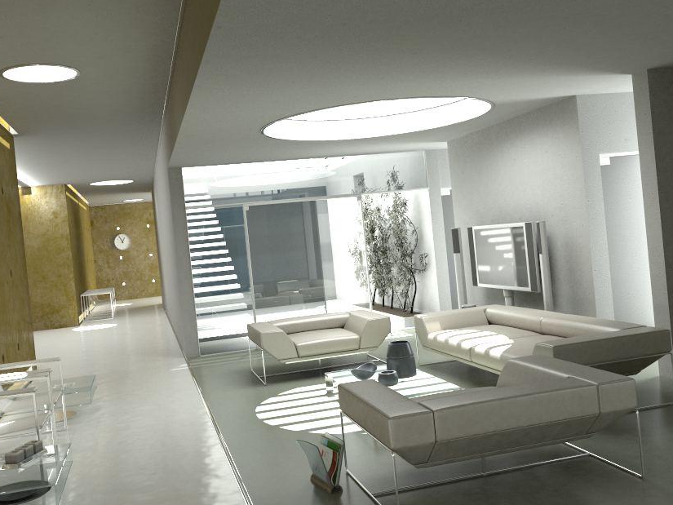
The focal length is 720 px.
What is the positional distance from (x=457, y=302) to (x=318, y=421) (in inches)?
231

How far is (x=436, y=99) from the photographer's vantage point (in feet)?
27.5

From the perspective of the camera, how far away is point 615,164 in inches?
301

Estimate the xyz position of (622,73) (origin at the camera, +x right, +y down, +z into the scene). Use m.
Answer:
(2.49, -1.57, 6.38)

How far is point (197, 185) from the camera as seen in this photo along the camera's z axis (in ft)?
33.6

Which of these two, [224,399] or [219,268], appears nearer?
[224,399]

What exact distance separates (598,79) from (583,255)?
1.84 metres

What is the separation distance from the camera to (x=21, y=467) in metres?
4.42

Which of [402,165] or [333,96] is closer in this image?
[333,96]

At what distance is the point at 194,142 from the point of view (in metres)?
7.93

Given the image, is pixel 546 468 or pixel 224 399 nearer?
pixel 546 468

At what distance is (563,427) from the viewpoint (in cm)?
407

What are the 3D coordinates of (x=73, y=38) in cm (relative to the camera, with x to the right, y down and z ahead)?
(-211, -171, 571)

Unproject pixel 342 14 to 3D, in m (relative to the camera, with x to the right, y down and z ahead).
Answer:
(0.03, -1.27, 3.83)

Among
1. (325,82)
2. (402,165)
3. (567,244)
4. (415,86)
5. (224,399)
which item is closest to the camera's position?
(325,82)

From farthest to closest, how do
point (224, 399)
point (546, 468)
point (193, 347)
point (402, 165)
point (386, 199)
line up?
point (386, 199) > point (402, 165) > point (193, 347) > point (224, 399) > point (546, 468)

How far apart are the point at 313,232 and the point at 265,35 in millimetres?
6646

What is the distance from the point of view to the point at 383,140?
9.49 m

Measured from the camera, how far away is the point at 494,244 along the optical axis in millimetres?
8817

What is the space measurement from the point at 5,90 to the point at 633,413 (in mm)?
6457

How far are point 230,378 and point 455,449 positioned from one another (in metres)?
4.77

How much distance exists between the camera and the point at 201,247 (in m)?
10.3

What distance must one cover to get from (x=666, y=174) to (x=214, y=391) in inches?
192
